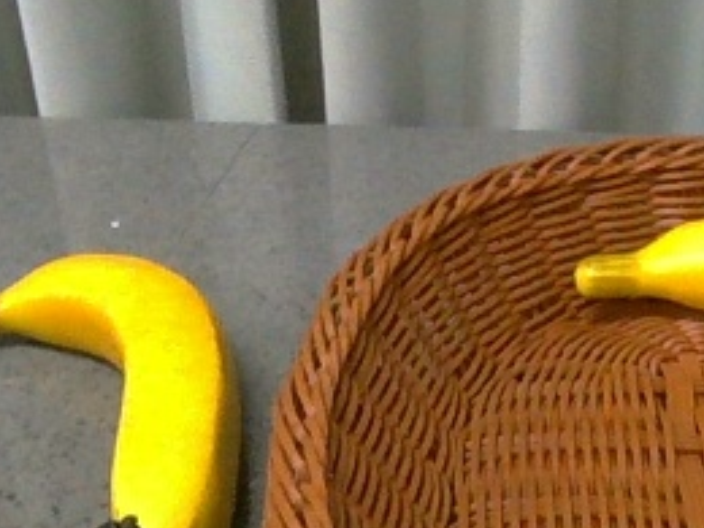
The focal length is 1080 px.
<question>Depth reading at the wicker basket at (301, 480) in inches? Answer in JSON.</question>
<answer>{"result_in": 10.2}</answer>
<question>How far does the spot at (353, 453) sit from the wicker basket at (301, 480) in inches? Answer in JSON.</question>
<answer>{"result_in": 1.2}</answer>
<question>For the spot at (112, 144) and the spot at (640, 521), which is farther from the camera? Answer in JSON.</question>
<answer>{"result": "spot at (112, 144)"}</answer>
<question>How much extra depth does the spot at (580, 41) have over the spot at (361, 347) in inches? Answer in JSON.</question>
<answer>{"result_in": 11.9}</answer>
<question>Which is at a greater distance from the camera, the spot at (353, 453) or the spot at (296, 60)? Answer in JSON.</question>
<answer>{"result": "spot at (296, 60)"}</answer>
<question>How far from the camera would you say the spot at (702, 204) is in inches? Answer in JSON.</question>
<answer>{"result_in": 16.1}</answer>
